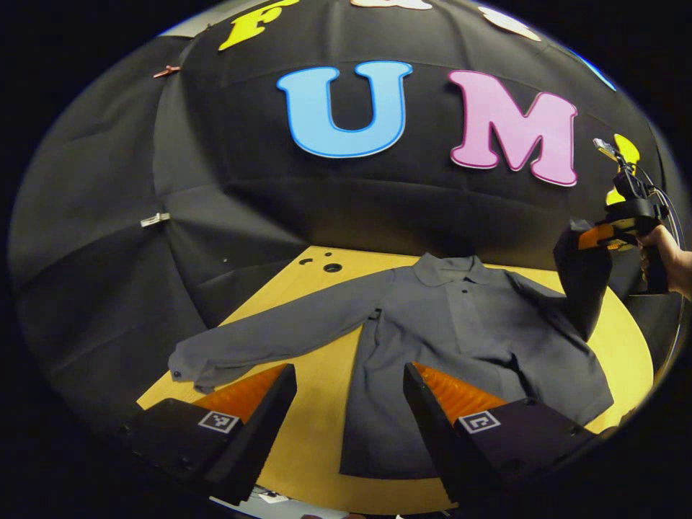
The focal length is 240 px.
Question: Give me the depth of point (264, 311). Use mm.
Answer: 469 mm.

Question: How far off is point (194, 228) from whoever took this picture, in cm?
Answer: 64.8 cm.

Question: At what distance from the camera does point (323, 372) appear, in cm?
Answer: 33.1 cm.

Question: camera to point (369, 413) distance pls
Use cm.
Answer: 25.0 cm.

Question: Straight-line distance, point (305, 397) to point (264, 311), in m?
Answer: 0.244 m.

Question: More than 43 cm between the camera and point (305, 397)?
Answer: No.

